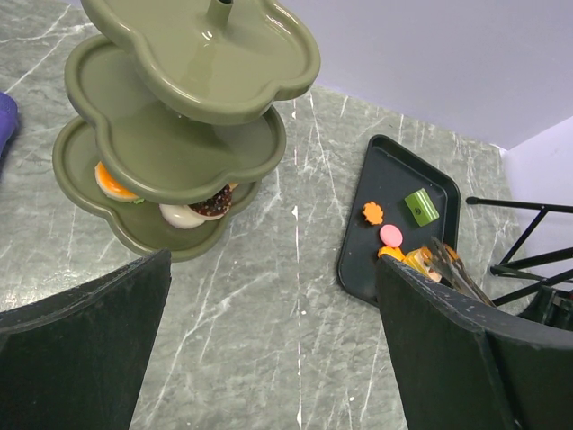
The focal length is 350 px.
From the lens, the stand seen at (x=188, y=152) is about 0.379 m away.
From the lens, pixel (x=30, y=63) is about 0.486 m away.
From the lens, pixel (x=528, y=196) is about 0.862 m away.
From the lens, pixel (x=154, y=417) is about 0.403 m away.
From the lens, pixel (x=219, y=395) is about 0.440 m away.
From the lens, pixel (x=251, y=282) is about 0.510 m away.
